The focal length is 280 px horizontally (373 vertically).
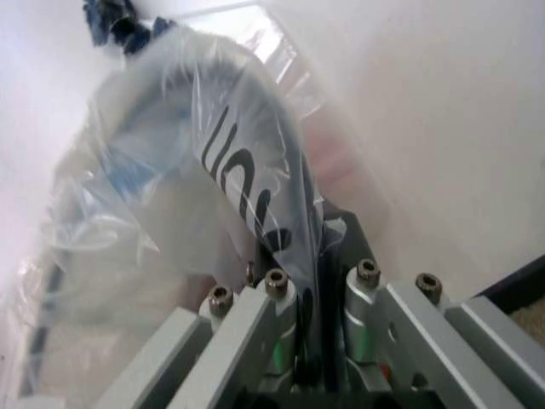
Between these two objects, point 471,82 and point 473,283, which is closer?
point 471,82

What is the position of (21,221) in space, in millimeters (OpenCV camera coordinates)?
(-431, 20, 475)

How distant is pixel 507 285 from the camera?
0.402 m

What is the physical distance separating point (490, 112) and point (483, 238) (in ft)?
0.440

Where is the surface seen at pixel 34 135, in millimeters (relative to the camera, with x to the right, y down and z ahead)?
(-356, -80, 414)

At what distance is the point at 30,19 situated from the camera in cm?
35.4

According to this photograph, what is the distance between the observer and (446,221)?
0.381 m

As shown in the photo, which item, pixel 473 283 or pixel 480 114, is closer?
pixel 480 114

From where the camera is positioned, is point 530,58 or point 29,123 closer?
point 530,58

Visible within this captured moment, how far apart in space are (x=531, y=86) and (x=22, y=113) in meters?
0.668

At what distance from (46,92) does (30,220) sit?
0.622ft

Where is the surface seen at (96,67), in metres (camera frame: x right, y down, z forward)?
(-0.231, -0.138, 0.366)

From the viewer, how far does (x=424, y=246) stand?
0.398 metres

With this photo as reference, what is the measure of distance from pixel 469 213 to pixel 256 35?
0.329 metres

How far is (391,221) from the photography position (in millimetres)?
386

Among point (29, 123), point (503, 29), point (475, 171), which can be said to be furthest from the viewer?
point (29, 123)

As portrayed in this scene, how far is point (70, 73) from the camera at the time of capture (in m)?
0.373

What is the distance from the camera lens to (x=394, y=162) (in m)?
0.361

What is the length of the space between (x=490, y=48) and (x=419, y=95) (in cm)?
7.7

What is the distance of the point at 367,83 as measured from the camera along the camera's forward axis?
0.332 m

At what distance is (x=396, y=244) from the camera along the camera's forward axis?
0.401 meters

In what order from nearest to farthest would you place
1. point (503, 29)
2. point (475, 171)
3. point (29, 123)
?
point (503, 29) < point (475, 171) < point (29, 123)

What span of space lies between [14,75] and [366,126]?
19.08 inches
